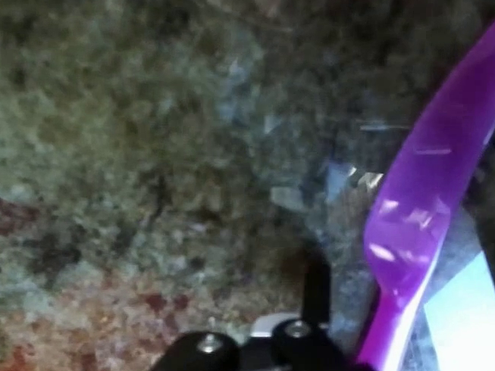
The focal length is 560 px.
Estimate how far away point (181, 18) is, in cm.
12.6
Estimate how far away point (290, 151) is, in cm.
14.4
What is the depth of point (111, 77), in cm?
13.3
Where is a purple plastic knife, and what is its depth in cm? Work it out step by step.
Position in the image: (431, 178)
Edges: (387, 171), (461, 201)
Size in the image = √((461 - 387)² + (201 - 171)²) = 80 px
Physical size ≈ 2.1 cm
Distance = focal length · physical size / size in the image = 560 · 2.1 / 80 = 14.7 cm
